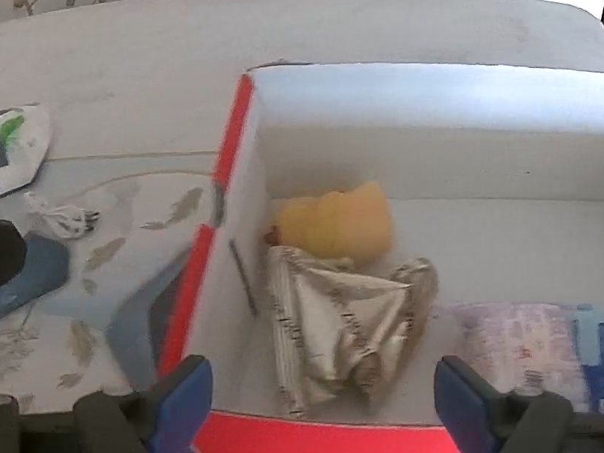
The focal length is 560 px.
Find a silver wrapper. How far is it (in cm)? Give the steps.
Position in the image: (343, 328)
Endpoints: (272, 331), (422, 331)
Span in the image = 422 − 272 = 150 px
Physical span ≈ 8.0 cm
Depth = focal length × physical span / span in the image = 560 × 8.0 / 150 = 29.9 cm
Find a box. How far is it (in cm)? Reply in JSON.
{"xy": [555, 187], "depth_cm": 36.4}
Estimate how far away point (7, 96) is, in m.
0.53
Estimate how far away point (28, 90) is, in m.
0.53
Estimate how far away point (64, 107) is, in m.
0.50
